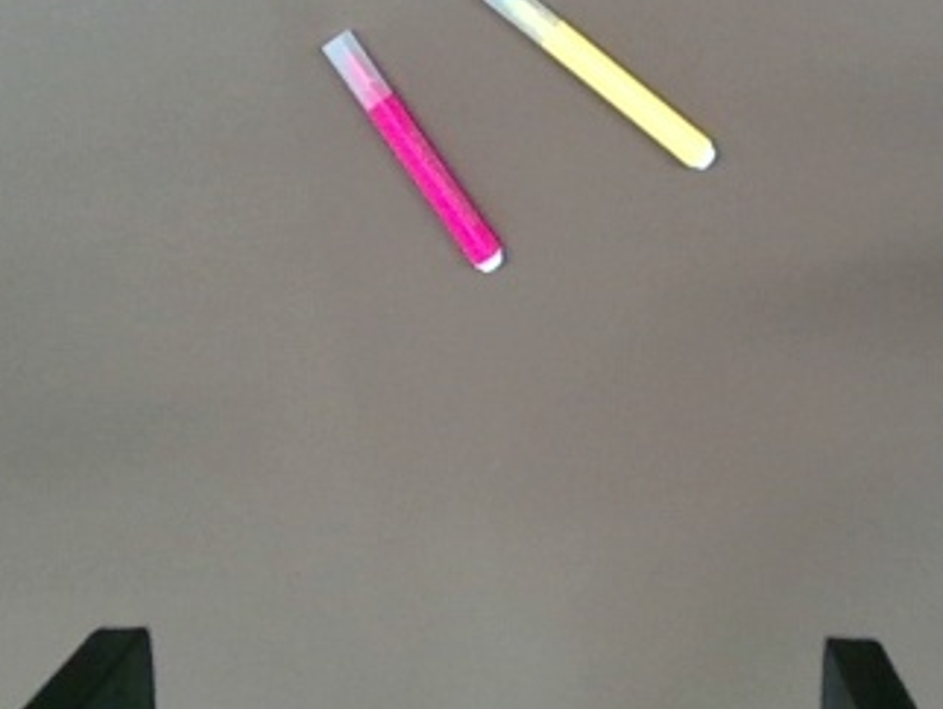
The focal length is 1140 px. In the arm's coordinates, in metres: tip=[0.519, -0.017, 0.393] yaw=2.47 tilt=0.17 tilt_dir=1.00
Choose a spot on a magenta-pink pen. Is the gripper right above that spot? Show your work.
Magenta-pink pen: at (347, 54)
Going straight down, the gripper lands at: (525, 142)
Gap right in the image ≈ -0.080 m
Gap up in the image ≈ 0.043 m
Image right, in the arm's axes = (cos(yaw), sin(yaw)) = (cos(2.47), sin(2.47)) = (-0.783, 0.622)
Image up, in the arm's axes = (-sin(yaw), cos(yaw)) = (-0.622, -0.783)
Move = gap right × image right + gap up × image up = -0.080 × (-0.783, 0.622) + 0.043 × (-0.622, -0.783) = (0.036, -0.083) m
Target = tip + move = (0.519, -0.017) + (0.036, -0.083) = (0.555, -0.100) m
Length of the move = √(0.036² + (-0.083)²) = 0.090 m
Lined up (within 0.02 m)? 0.090 ≥ 0.02, so no
